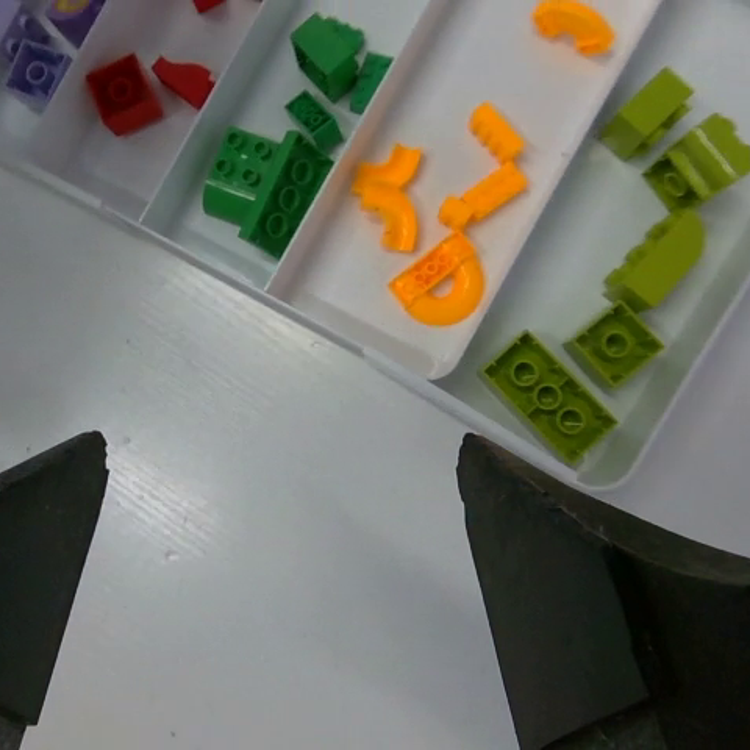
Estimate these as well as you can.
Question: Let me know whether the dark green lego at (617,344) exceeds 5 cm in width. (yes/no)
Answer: no

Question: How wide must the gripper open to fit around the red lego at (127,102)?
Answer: 3.3 cm

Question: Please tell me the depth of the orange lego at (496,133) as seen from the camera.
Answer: 32.4 cm

